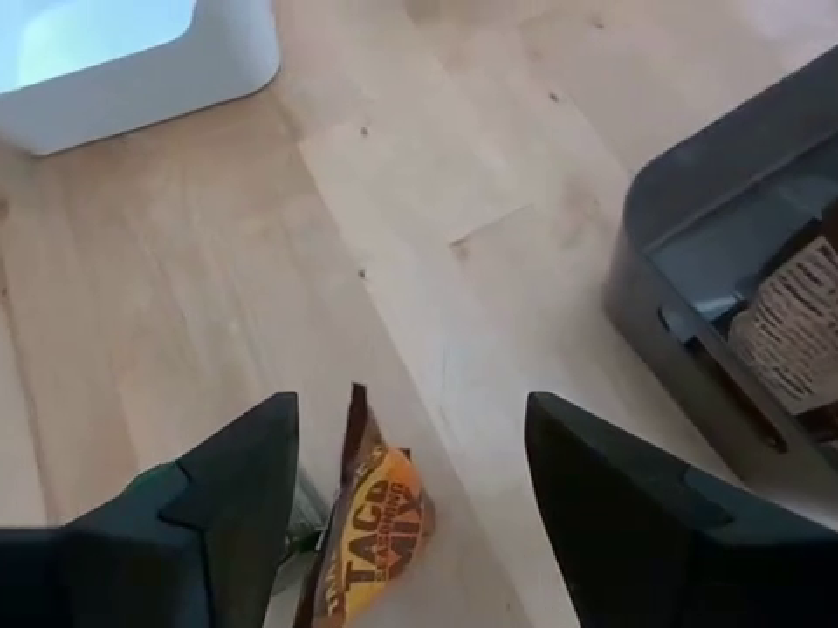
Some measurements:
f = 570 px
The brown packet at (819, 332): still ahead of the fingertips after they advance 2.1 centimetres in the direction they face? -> Yes
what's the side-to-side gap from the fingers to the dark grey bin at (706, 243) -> Approximately 13.9 centimetres to the right.
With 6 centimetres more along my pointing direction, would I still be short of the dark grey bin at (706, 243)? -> Yes
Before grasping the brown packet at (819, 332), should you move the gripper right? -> Yes
